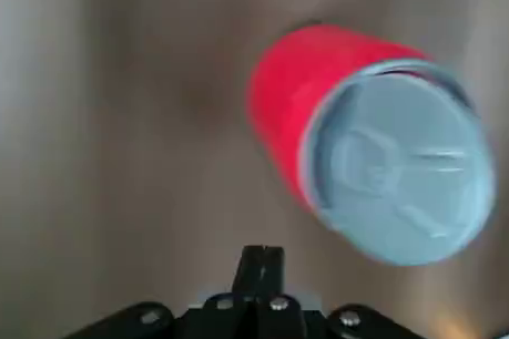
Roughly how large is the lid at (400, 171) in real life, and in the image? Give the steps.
True span ≈ 16.6 cm
Edges: (395, 74), (406, 264)
Span in the image = √((406 - 395)² + (264 - 74)²) = 190 px
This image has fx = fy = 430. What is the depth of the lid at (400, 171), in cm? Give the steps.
Depth = focal length × true span / span in the image = 430 × 16.6 / 190 = 37.6 cm
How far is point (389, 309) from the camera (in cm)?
70.1
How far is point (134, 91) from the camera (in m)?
0.492
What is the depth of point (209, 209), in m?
0.562
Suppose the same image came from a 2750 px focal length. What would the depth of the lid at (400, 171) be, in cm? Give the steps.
Depth = focal length × true span / span in the image = 2750 × 16.6 / 190 = 240.3 cm
